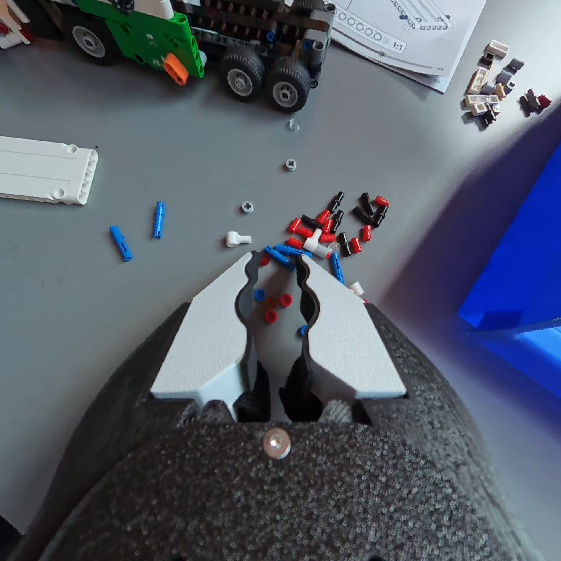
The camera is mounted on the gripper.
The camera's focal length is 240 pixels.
depth at the instruction booklet near (394,39)	19 cm
line length the blue pin near (279,256) to the instruction booklet near (394,39)	20 cm
measured depth of the blue pin near (279,256)	15 cm
far object the spot at (156,135) vs the spot at (299,268)	the spot at (156,135)
the spot at (495,496) depth	5 cm
